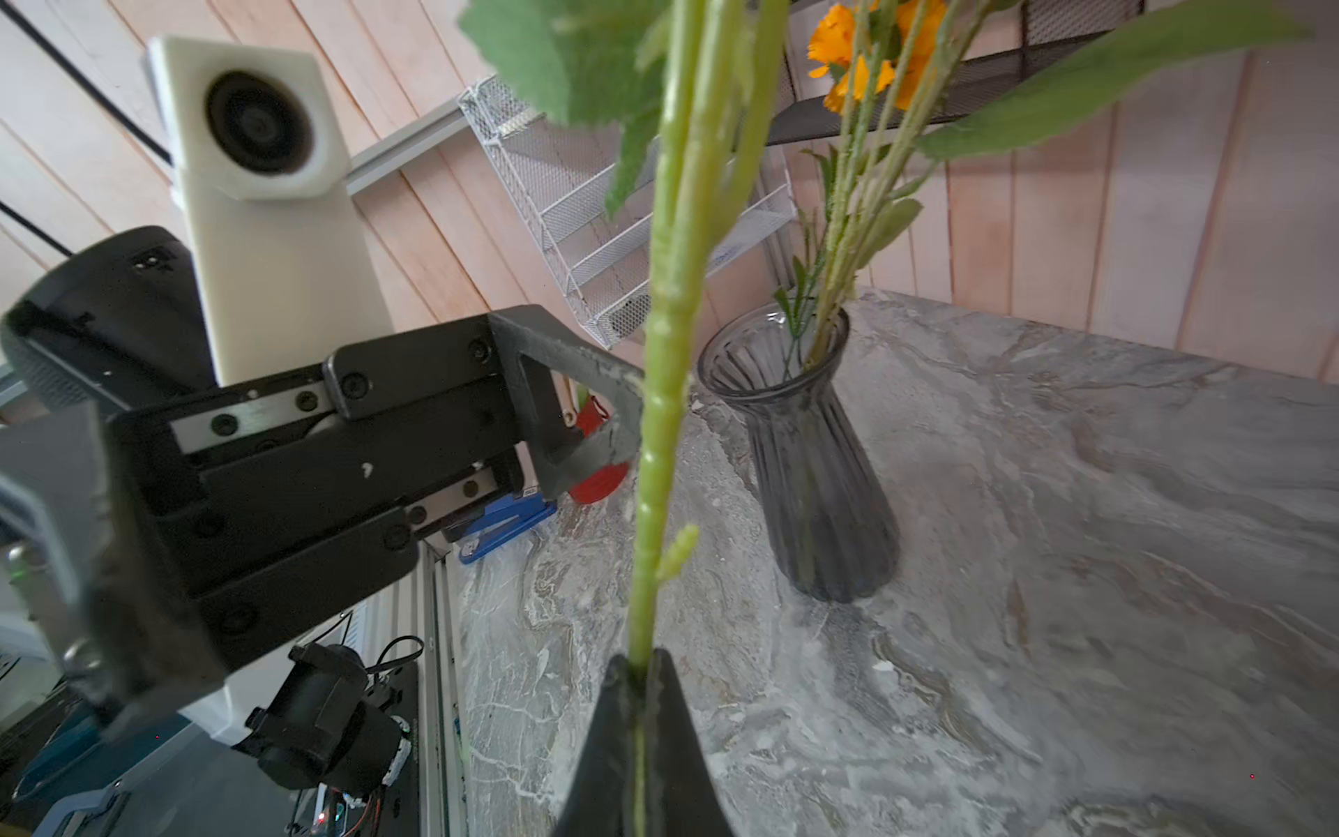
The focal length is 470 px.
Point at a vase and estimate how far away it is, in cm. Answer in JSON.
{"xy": [825, 503], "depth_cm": 32.9}
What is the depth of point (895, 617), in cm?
35.7
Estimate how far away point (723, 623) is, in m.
0.416
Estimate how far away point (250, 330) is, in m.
0.125
